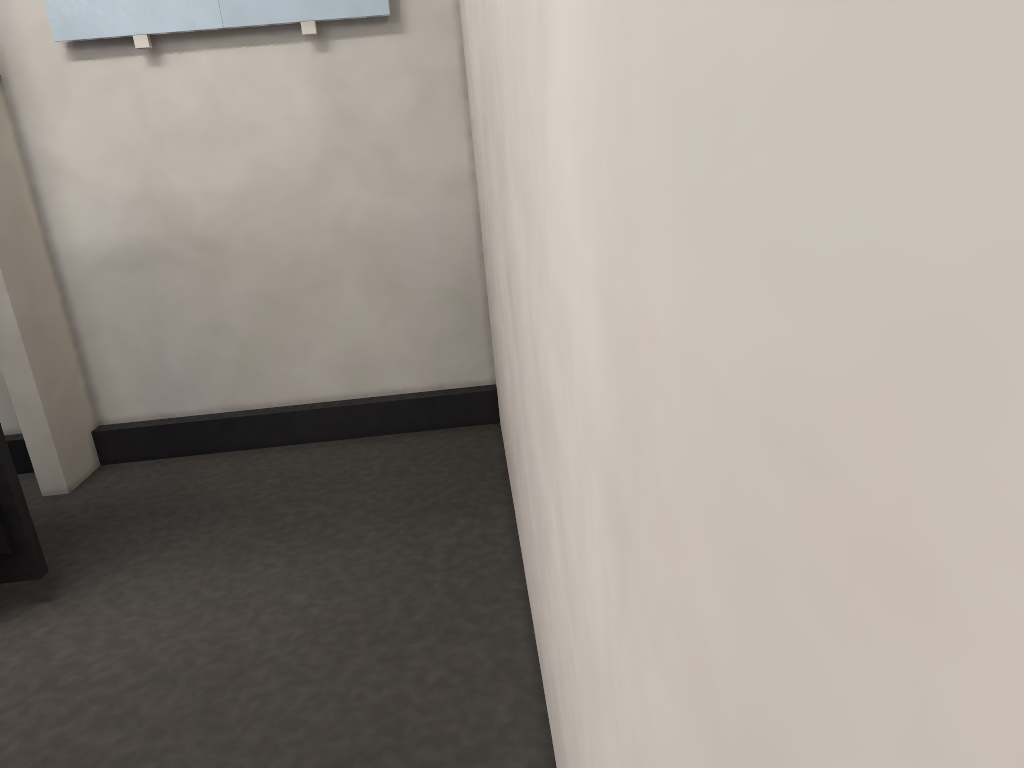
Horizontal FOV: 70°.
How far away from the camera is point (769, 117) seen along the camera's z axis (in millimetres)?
192

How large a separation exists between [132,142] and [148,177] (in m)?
0.157

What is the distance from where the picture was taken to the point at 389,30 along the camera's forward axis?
319.4cm

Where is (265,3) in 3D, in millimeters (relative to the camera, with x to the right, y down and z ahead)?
(-1033, -1594, 3061)

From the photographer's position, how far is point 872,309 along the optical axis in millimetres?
152

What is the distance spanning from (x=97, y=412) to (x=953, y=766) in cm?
409.0

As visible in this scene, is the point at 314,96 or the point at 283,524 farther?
the point at 314,96

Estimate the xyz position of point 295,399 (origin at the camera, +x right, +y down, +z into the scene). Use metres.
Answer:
(-1.090, 0.078, 3.679)

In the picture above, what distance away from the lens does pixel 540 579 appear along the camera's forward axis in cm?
151.3

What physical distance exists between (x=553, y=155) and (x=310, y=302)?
10.122 ft

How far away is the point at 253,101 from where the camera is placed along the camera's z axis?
324.2 centimetres

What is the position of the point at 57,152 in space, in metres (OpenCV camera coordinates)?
(-2.020, -1.029, 3.247)

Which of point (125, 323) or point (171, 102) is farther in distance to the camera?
point (125, 323)

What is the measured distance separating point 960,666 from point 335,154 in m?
3.498

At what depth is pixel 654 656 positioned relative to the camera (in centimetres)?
41.7

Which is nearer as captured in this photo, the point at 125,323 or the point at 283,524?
the point at 283,524

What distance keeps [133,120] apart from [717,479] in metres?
3.642

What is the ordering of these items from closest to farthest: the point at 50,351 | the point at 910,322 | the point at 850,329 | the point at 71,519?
1. the point at 910,322
2. the point at 850,329
3. the point at 71,519
4. the point at 50,351

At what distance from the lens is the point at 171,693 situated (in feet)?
6.537

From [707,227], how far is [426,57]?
332.7 cm

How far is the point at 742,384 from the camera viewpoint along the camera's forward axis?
23.2 centimetres

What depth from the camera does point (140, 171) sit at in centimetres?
329.6

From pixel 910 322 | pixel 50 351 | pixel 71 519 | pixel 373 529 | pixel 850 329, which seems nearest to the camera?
pixel 910 322
